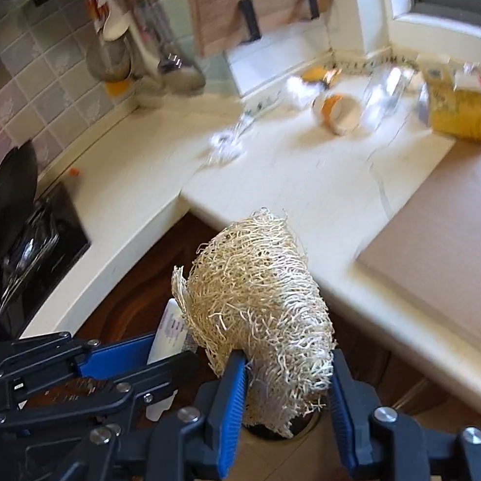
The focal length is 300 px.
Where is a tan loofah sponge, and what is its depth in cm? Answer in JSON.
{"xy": [257, 295], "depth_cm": 11.4}
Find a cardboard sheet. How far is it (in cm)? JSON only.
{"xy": [480, 217], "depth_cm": 26.1}
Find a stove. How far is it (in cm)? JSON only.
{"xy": [35, 237], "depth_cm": 46.2}
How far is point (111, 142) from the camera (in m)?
0.62
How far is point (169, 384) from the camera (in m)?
0.14
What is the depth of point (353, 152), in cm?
36.4
